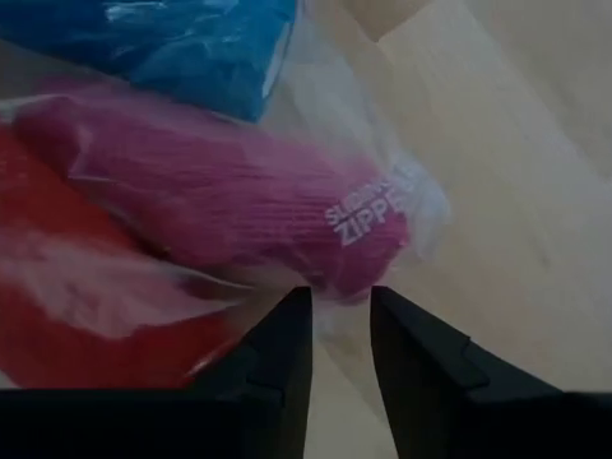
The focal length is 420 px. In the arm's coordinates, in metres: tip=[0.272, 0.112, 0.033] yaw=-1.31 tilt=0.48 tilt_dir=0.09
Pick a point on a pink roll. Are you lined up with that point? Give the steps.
Pink roll: pixel (222, 191)
Where the gripper would land: (321, 296)
Offset right in the image ≈ -0.032 m
Offset up in the image ≈ 0.029 m
Image right, in the arm's axes = (cos(yaw), sin(yaw)) = (cos(-1.31), sin(-1.31)) = (0.258, -0.966)
Image up, in the arm's axes = (-sin(yaw), cos(yaw)) = (0.966, 0.258)
Move = offset right × image right + offset up × image up = -0.032 × (0.258, -0.966) + 0.029 × (0.966, 0.258) = (0.020, 0.038) m
Target = tip + move = (0.272, 0.112) + (0.020, 0.038) = (0.292, 0.150) m
Length of the move = √(0.020² + 0.038²) = 0.043 m
Lined up (within 0.02 m)? 0.043 ≥ 0.02, so no
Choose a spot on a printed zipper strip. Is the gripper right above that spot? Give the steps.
Printed zipper strip: pixel (367, 203)
Where the gripper would land: (321, 296)
Offset right in the image ≈ 0.007 m
Offset up in the image ≈ 0.026 m
Image right, in the arm's axes = (cos(yaw), sin(yaw)) = (cos(-1.31), sin(-1.31)) = (0.258, -0.966)
Image up, in the arm's axes = (-sin(yaw), cos(yaw)) = (0.966, 0.258)
Move = offset right × image right + offset up × image up = 0.007 × (0.258, -0.966) + 0.026 × (0.966, 0.258) = (0.027, 0.000) m
Target = tip + move = (0.272, 0.112) + (0.027, 0.000) = (0.299, 0.112) m
Length of the move = √(0.027² + 0.000²) = 0.027 m
Lined up (within 0.02 m)? 0.027 ≥ 0.02, so no
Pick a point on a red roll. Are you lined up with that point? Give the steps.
Red roll: pixel (4, 293)
Where the gripper would land: (321, 296)
Offset right in the image ≈ -0.089 m
Offset up in the image ≈ 0.002 m
Image right, in the arm's axes = (cos(yaw), sin(yaw)) = (cos(-1.31), sin(-1.31)) = (0.258, -0.966)
Image up, in the arm's axes = (-sin(yaw), cos(yaw)) = (0.966, 0.258)
Move = offset right × image right + offset up × image up = -0.089 × (0.258, -0.966) + 0.002 × (0.966, 0.258) = (-0.021, 0.086) m
Target = tip + move = (0.272, 0.112) + (-0.021, 0.086) = (0.251, 0.198) m
Length of the move = √((-0.021)² + 0.086²) = 0.089 m
Lined up (within 0.02 m)? 0.089 ≥ 0.02, so no
